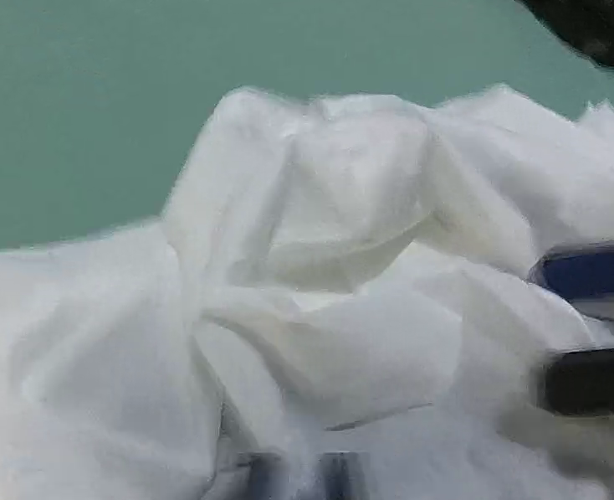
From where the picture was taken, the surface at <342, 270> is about 6.0 inches away.
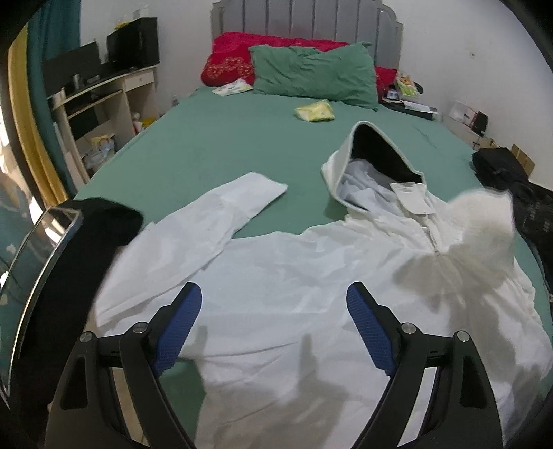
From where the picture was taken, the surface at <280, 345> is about 6.6 inches away.
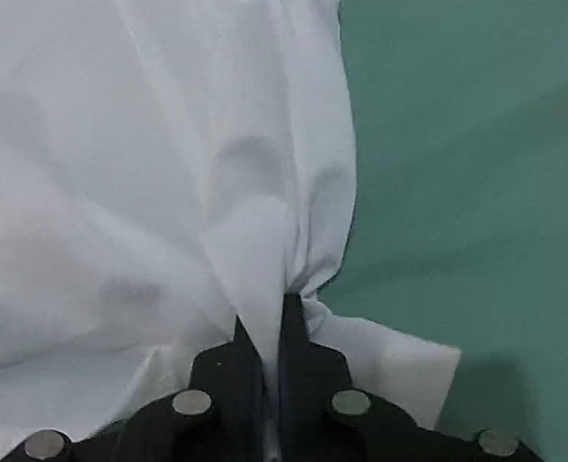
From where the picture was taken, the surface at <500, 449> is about 2.7 inches away.
